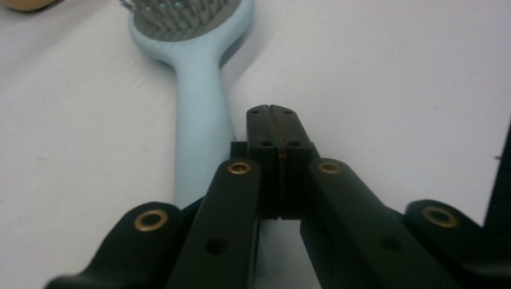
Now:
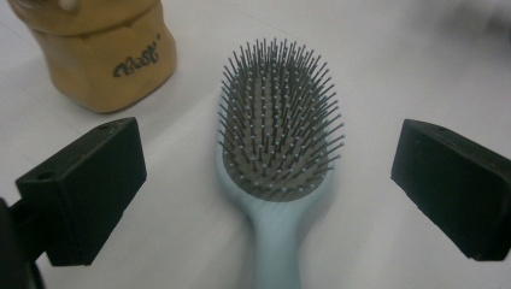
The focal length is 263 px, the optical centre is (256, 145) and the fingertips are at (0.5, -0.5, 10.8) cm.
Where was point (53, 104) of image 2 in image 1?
out of view
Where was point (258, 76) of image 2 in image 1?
out of view
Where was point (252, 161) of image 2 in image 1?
[157, 10]
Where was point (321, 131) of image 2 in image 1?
out of view
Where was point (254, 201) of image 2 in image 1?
[165, 45]
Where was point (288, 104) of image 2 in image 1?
out of view
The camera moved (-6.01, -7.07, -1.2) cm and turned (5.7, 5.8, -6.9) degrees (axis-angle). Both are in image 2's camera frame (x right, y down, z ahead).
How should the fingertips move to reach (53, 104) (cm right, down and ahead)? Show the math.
Same point in image 1: out of view, so can't triangulate
Depth by eye ≈ 18.5 cm
Right of the camera = (x − centre x) × depth ÷ focal length = (53 − 256) × 18.5 ÷ 263 = -14.3 cm
Down from the camera = (y − centre y) × depth ÷ focal length = (104 − 145) × 18.5 ÷ 263 = -2.9 cm
From the fingertips = (right, down, depth) − fingertips = (-14.3, -2.9, 18.5) − (0.5, -0.5, 10.8) = (-14.8, -2.4, 7.7) cm
Would closing now pinch that exact spot? no
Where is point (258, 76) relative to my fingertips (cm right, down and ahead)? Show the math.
Same point in image 1: out of view, so can't triangulate
Depth by eye ≈ 16.9 cm
Right of the camera = (x − centre x) × depth ÷ focal length = (258 − 256) × 16.9 ÷ 263 = 0.1 cm
Down from the camera = (y − centre y) × depth ÷ focal length = (76 − 145) × 16.9 ÷ 263 = -4.4 cm
From the fingertips = (right, down, depth) − fingertips = (0.1, -4.4, 16.9) − (0.5, -0.5, 10.8) = (-0.4, -3.9, 6.1) cm
Would closing now pinch that exact spot? no
